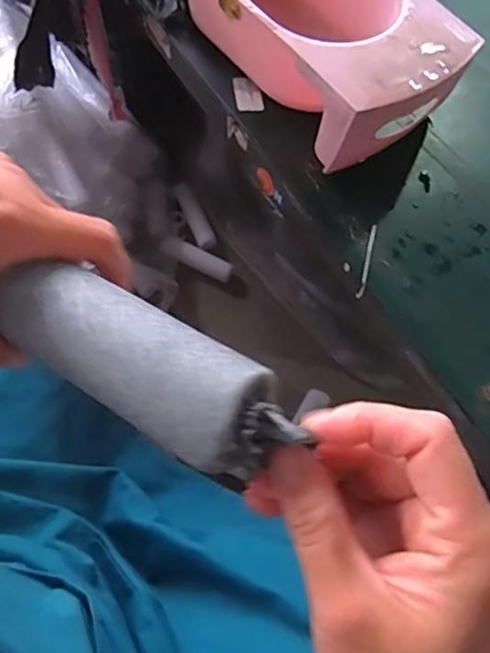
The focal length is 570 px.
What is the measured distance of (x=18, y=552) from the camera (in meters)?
0.427

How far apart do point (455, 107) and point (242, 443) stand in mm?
480

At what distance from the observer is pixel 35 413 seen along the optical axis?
1.814ft

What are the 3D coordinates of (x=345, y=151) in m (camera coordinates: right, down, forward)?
(0.082, -0.145, 0.469)

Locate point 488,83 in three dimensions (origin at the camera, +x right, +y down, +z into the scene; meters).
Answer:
(0.242, -0.242, 0.569)

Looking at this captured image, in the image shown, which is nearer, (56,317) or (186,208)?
(56,317)

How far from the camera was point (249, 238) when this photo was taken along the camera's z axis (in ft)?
4.238

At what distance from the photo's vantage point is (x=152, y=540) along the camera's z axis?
0.515 metres

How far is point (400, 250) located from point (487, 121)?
7.17 inches

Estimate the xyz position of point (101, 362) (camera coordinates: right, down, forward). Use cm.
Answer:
(-5.3, 1.3, 21.2)

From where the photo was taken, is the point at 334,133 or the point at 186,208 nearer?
the point at 334,133

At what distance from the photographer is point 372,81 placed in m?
0.434

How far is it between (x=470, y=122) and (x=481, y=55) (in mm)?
89

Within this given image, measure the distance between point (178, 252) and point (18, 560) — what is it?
884 millimetres

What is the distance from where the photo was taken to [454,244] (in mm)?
493

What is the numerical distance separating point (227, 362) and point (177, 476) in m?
0.434

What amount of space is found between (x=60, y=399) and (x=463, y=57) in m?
0.471

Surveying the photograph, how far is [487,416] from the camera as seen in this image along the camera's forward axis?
43.1 cm

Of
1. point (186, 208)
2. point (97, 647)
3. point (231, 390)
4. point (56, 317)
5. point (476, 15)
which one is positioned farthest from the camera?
point (186, 208)

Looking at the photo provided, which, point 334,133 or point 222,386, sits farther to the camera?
point 334,133

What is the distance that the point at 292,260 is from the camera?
127.0 centimetres

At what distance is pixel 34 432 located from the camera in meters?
0.552

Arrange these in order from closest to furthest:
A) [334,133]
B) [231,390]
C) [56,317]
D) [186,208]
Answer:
[231,390] → [56,317] → [334,133] → [186,208]
